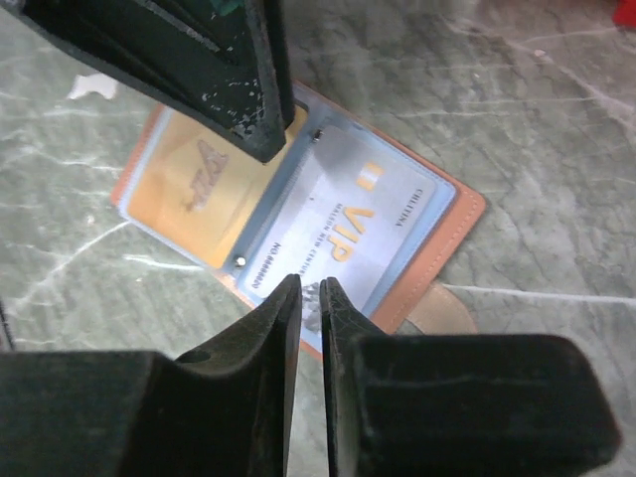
> To shift a digital zoom from framing the light blue credit card at column 348, row 222 to framing the orange card at column 197, row 183, which horizontal direction must the view pan in the image, left or right? Format: JSON
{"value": "left"}
> Which object has less sideways clearance from the picture's left border, the orange card at column 197, row 183 or the light blue credit card at column 348, row 222? Format: JSON
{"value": "the orange card"}
